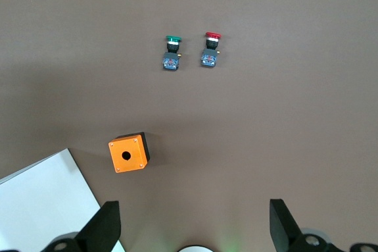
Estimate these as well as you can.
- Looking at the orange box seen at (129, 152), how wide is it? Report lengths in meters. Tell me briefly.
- The real-world width of the orange box seen at (129, 152) is close to 0.084 meters.
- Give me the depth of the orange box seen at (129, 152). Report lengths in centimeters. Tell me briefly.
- The orange box seen at (129, 152) is at a depth of 60.6 centimeters.
